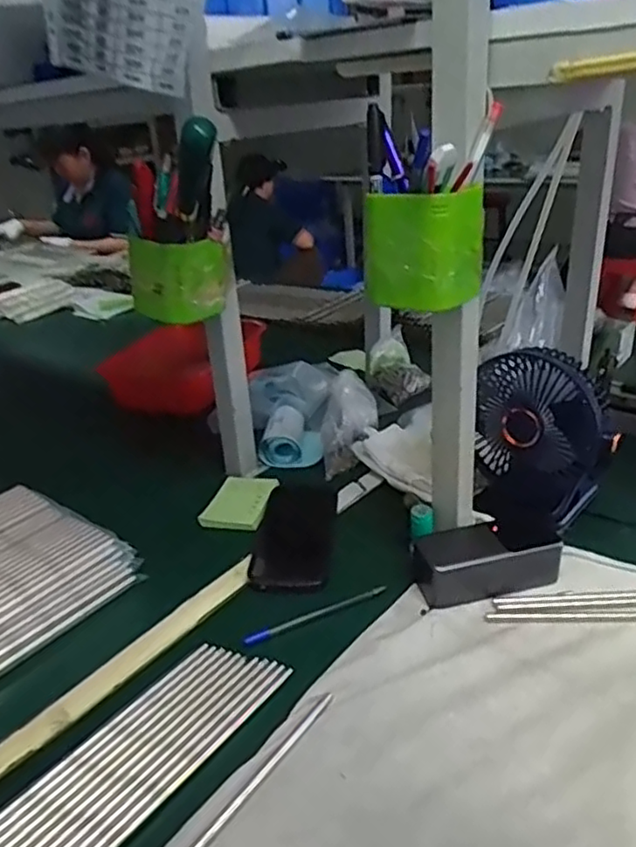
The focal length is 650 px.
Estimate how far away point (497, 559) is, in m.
0.594
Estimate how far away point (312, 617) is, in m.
0.596
